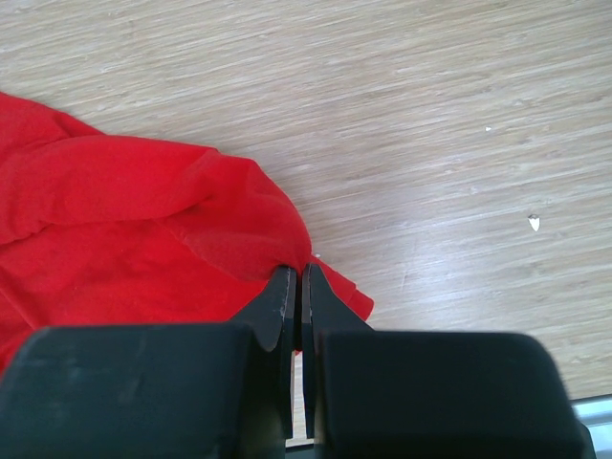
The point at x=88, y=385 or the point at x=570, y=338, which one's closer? point at x=88, y=385
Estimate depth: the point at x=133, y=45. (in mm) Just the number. 354
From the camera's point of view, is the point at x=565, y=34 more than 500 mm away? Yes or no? no
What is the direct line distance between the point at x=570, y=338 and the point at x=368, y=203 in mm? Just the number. 205
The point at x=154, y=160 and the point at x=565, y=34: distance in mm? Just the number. 371
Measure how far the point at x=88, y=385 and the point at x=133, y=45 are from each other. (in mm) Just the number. 402
